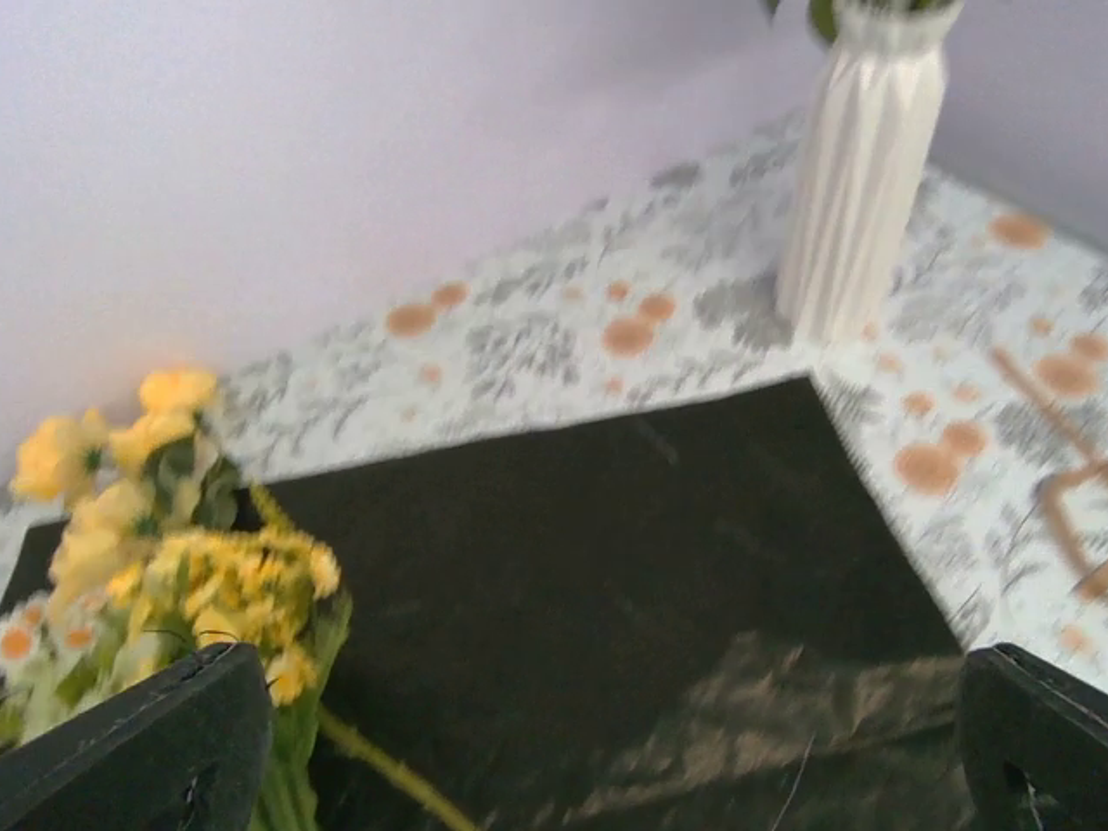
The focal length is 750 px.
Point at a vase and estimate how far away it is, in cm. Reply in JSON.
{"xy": [875, 116], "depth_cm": 44.0}
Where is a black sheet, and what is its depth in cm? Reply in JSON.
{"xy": [650, 653], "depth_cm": 42.7}
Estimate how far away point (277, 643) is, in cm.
34.0
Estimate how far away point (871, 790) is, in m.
0.375
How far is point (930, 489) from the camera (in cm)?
49.2
